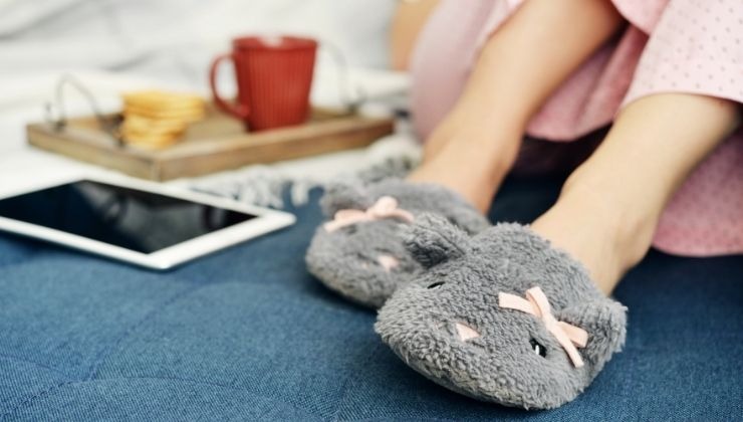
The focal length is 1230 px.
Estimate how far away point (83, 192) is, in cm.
103.3
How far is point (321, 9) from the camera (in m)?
1.599
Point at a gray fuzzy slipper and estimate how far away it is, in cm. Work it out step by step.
Position in the image: (501, 317)
Opposite edges: (401, 288), (615, 351)
Span in pixels = √((615 − 401)² + (351 − 288)²) = 223 px
True span ≈ 13.7 cm
Distance = focal length × true span ÷ span in pixels = 1230 × 13.7 ÷ 223 = 75.6 cm
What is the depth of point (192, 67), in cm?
151.3
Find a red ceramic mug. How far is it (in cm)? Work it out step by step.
Position in the image: (269, 80)
Opposite edges: (232, 115), (311, 39)
Span in pixels = √((311 − 232)² + (115 − 39)²) = 110 px
True span ≈ 11.1 cm
Distance = focal length × true span ÷ span in pixels = 1230 × 11.1 ÷ 110 = 124.1 cm
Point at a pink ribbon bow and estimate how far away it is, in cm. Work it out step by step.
Position in the image: (369, 214)
Opposite edges: (323, 225), (412, 214)
Span in pixels = √((412 − 323)² + (225 − 214)²) = 90 px
True span ≈ 6.5 cm
Distance = focal length × true span ÷ span in pixels = 1230 × 6.5 ÷ 90 = 88.8 cm
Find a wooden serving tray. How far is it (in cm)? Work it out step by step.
Position in the image: (210, 144)
Opposite edges: (32, 144), (391, 132)
Span in pixels = √((391 − 32)² + (144 − 132)²) = 359 px
True span ≈ 35.3 cm
Distance = focal length × true span ÷ span in pixels = 1230 × 35.3 ÷ 359 = 120.9 cm
